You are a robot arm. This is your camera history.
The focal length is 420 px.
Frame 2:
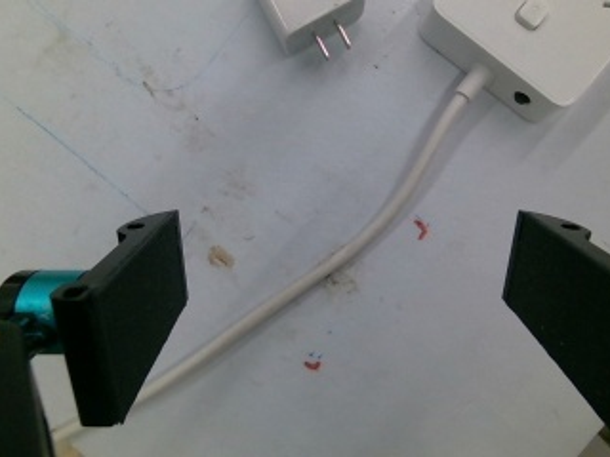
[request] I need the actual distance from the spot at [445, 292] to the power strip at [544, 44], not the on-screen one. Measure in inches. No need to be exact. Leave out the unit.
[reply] 5
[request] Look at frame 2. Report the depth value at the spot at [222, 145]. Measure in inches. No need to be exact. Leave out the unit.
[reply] 9
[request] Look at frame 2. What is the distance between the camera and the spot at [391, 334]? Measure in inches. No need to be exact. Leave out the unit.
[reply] 9
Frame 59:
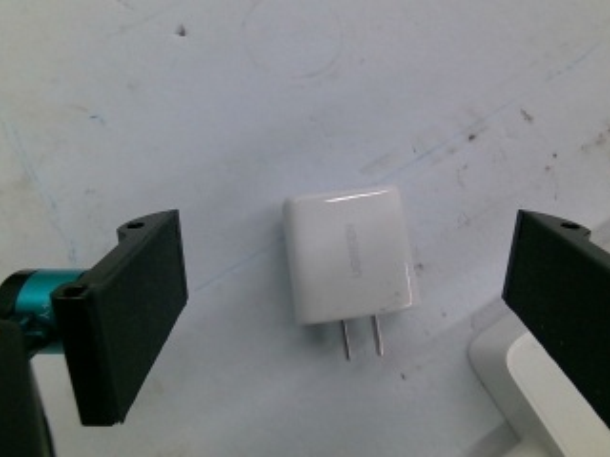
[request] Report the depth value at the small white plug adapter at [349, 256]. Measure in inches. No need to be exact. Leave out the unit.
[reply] 6
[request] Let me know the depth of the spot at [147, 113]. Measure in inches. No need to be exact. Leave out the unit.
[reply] 8
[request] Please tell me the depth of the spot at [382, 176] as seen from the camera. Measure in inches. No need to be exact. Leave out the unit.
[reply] 8
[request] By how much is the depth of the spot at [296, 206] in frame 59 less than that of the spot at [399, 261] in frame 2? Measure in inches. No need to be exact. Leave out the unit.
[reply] 3
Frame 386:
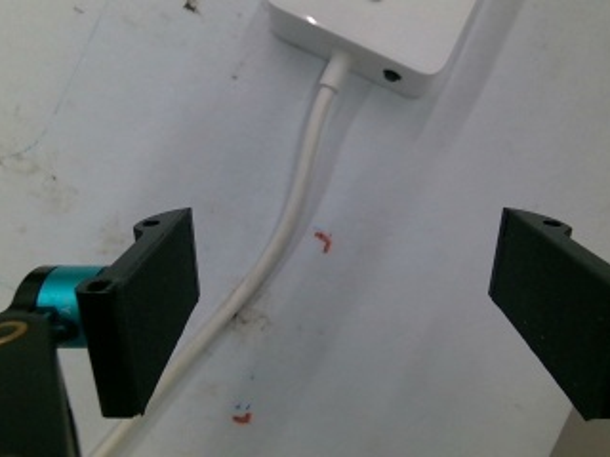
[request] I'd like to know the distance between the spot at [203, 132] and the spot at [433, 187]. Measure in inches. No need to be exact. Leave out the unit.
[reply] 5
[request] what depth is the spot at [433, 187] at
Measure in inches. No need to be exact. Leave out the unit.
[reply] 8
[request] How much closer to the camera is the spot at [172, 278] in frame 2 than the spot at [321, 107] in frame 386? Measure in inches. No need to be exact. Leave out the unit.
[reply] 4
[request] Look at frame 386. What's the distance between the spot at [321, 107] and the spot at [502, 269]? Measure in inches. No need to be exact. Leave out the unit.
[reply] 5
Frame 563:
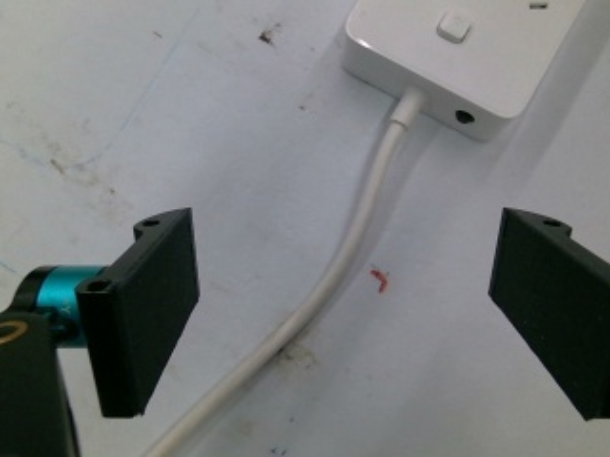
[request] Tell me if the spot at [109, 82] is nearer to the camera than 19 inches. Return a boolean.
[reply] true
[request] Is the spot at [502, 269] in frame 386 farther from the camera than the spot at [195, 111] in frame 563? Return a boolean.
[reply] false
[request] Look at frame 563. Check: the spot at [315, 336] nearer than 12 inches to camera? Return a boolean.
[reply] true
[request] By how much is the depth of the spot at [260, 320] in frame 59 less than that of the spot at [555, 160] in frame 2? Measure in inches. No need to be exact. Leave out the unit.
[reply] 2
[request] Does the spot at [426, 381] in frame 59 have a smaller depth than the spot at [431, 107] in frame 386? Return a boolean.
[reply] true
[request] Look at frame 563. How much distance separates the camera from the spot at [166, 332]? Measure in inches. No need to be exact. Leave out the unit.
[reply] 4
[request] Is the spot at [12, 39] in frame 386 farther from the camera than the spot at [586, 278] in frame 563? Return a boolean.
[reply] true
